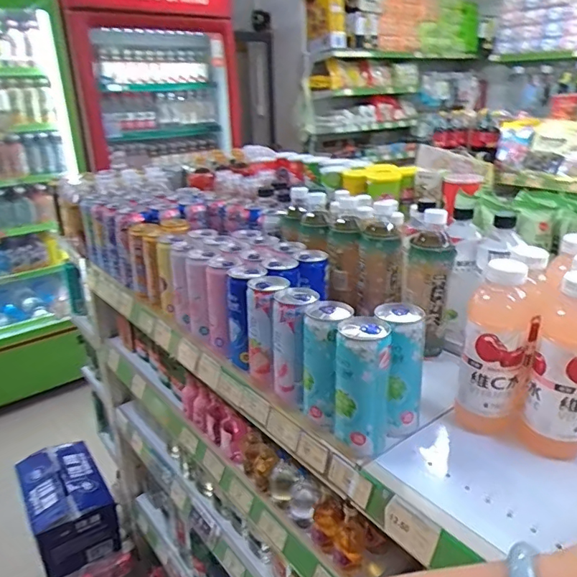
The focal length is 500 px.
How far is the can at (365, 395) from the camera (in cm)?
53.8
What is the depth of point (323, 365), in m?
0.55
